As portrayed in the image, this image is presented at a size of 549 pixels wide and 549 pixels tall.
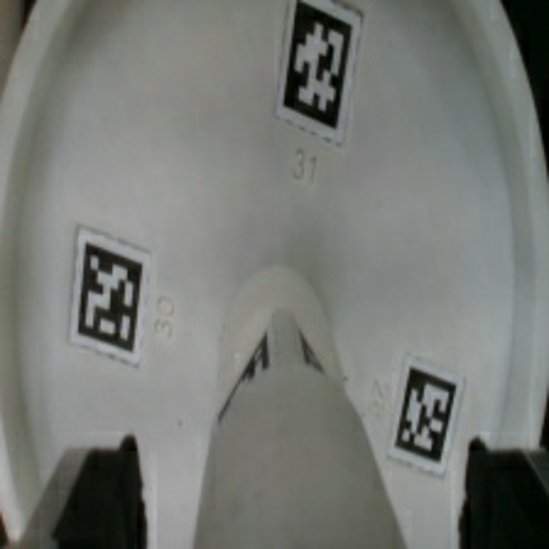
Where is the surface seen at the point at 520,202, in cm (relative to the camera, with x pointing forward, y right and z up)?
(13.7, 8.5, 1.3)

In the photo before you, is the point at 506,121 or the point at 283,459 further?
the point at 506,121

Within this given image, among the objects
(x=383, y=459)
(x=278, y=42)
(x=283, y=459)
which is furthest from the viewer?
(x=383, y=459)

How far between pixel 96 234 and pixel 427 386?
12.7 cm

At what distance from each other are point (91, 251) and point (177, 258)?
1.16 inches

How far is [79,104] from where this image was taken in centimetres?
12.9

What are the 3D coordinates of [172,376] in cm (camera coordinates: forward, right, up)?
(14.6, -4.0, -2.2)

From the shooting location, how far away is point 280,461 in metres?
0.07

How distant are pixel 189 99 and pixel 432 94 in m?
0.08

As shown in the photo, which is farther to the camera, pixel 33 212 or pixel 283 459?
pixel 33 212

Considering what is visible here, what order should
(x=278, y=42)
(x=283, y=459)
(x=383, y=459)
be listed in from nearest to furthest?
(x=283, y=459), (x=278, y=42), (x=383, y=459)

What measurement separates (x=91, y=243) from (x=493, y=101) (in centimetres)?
14.2

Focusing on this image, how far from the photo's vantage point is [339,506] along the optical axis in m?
0.07

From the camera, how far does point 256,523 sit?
0.209 ft

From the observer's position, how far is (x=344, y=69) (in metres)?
0.13

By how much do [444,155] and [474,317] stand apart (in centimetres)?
3.8

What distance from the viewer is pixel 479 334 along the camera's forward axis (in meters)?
0.15

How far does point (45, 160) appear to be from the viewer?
12.9 cm

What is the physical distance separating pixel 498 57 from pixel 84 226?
0.465 feet

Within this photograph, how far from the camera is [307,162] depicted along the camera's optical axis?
0.448 feet

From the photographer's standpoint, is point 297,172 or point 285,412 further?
point 297,172

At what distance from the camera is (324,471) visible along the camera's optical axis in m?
0.07

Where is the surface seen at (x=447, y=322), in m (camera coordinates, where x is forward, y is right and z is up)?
(0.148, 0.065, -0.011)
